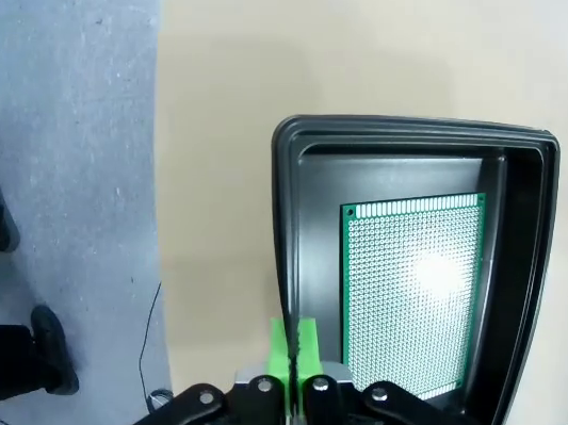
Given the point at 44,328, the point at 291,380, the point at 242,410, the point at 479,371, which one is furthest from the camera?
the point at 44,328

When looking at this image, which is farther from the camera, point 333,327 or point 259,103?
point 259,103

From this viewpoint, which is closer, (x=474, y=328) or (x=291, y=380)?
(x=291, y=380)

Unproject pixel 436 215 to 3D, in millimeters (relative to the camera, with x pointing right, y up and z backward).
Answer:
(67, -1, -159)

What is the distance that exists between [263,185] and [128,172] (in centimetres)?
90.9

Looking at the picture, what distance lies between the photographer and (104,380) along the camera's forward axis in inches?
43.51

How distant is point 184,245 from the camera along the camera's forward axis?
0.776ft

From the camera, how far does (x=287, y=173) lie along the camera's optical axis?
0.116 metres

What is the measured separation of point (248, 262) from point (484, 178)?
15.2 centimetres

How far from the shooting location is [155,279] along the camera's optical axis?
3.598 feet

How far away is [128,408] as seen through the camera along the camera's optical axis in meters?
1.139

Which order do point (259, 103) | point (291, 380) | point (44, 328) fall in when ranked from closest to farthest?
point (291, 380) < point (259, 103) < point (44, 328)

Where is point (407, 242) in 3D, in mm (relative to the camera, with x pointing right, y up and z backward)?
(53, -13, -159)

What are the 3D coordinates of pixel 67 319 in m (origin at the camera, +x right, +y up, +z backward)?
(-0.688, -0.331, -1.049)

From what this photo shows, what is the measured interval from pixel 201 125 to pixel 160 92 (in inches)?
1.32

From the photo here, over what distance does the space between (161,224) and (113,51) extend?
977 millimetres

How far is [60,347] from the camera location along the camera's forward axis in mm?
999

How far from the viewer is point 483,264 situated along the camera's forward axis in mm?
169

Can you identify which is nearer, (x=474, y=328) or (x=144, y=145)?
(x=474, y=328)

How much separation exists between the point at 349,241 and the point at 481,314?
8.8 cm

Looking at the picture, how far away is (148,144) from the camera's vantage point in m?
1.037

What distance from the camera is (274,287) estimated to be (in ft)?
0.830

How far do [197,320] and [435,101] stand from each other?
22.9cm
